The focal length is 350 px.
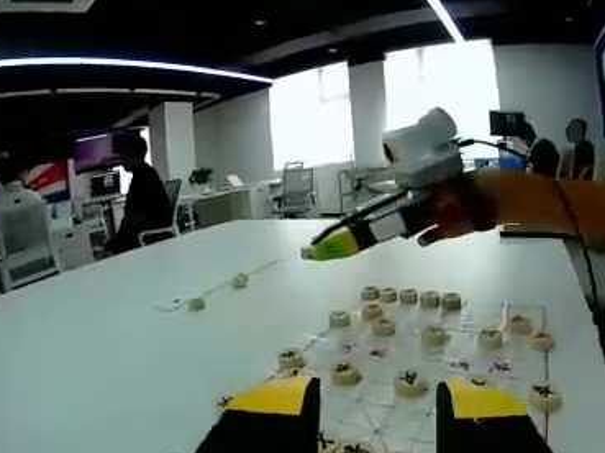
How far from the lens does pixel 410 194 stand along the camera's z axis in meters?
0.344

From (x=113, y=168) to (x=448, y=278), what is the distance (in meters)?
3.306

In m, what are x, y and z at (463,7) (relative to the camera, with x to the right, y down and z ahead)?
(1.695, -2.507, 3.058)

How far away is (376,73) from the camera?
4800 mm

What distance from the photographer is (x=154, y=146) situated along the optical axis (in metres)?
6.287

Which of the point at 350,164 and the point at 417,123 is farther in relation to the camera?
the point at 350,164

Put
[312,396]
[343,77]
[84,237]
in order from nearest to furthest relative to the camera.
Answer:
1. [312,396]
2. [84,237]
3. [343,77]

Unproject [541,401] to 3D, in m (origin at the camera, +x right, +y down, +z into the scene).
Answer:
(0.174, 0.136, 0.193)

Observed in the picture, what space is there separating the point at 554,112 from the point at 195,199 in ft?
15.202

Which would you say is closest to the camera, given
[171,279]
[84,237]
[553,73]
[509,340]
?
[509,340]

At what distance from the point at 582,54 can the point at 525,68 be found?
34.53 inches

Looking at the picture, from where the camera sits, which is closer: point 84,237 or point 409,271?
point 409,271

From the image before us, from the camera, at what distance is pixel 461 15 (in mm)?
3124

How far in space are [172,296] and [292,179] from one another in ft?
13.163

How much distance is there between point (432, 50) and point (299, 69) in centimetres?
227.0

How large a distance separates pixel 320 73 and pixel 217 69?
171.7 cm

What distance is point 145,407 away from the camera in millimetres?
279

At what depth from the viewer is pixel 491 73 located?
3.846 meters

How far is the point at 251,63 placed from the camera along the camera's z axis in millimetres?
4791

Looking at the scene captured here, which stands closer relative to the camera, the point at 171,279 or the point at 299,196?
the point at 171,279

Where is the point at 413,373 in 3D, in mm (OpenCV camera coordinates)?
(93, 129, 274)

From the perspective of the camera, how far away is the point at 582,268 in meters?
0.901

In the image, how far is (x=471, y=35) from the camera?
387.2cm
